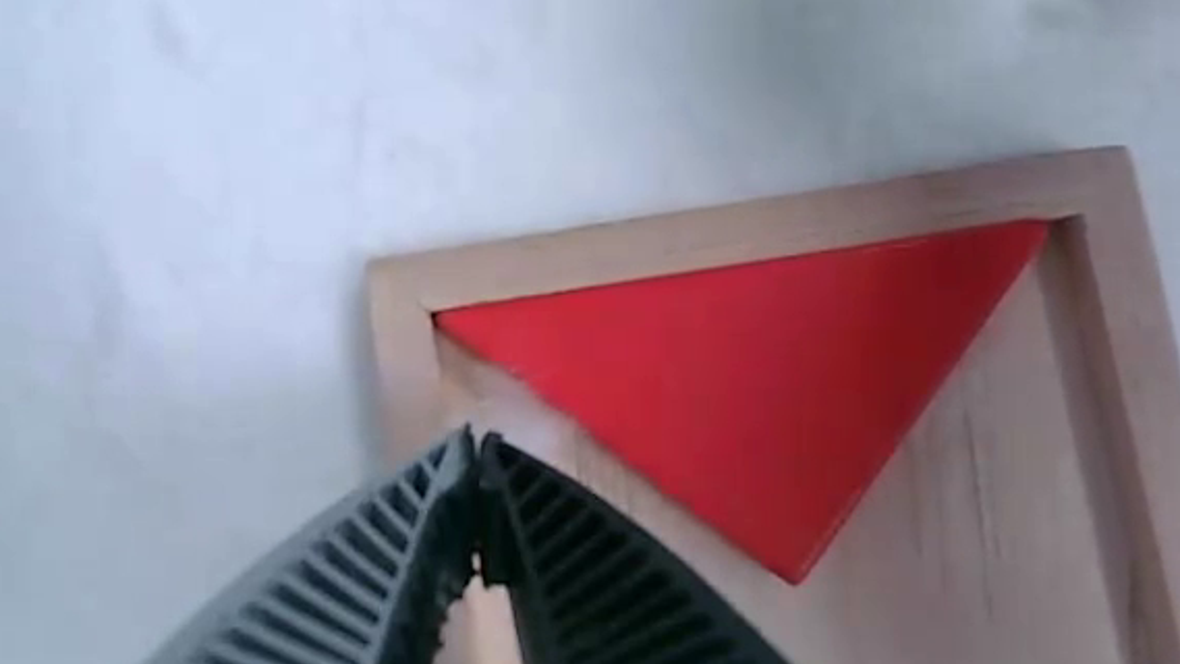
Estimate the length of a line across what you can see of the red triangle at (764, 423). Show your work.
Actual size ~ 4.9 cm
Edge pixels: (740, 264), (789, 582)
Apparent size = sqrt((789 - 740)**2 + (582 - 264)**2) = 322 px
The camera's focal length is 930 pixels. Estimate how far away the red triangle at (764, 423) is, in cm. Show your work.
Depth = focal length * actual size / apparent size = 930 * 4.9 / 322 = 14.2 cm
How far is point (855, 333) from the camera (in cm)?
14.6
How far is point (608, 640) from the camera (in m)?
0.088
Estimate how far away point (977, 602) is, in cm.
14.7
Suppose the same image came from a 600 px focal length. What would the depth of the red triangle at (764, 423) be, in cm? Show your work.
Depth = focal length * actual size / apparent size = 600 * 4.9 / 322 = 9.1 cm
